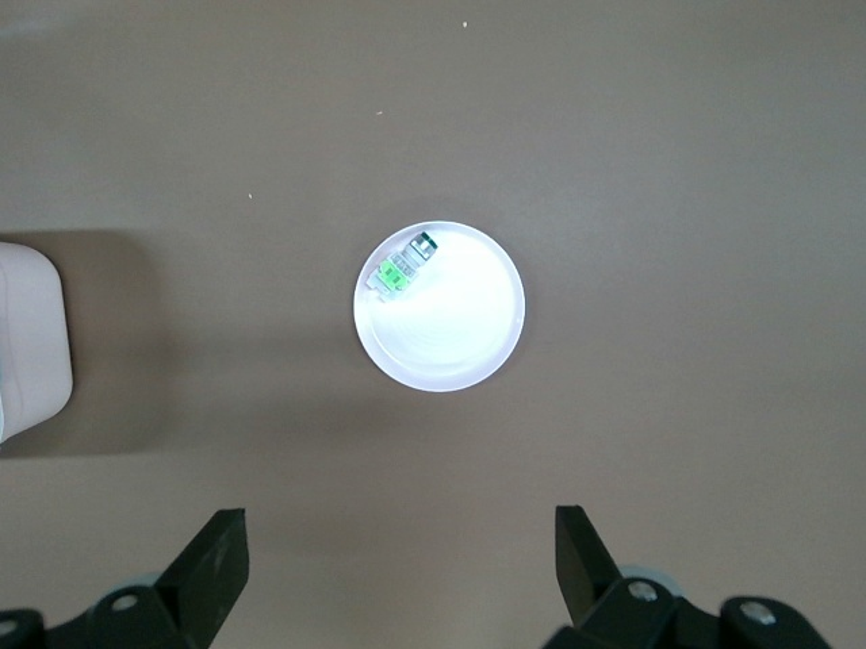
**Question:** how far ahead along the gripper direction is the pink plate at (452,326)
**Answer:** 42.0 cm

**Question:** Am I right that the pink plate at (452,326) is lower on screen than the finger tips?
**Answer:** No

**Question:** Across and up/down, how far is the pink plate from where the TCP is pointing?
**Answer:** Right: 3.3 cm; up: 1.1 cm

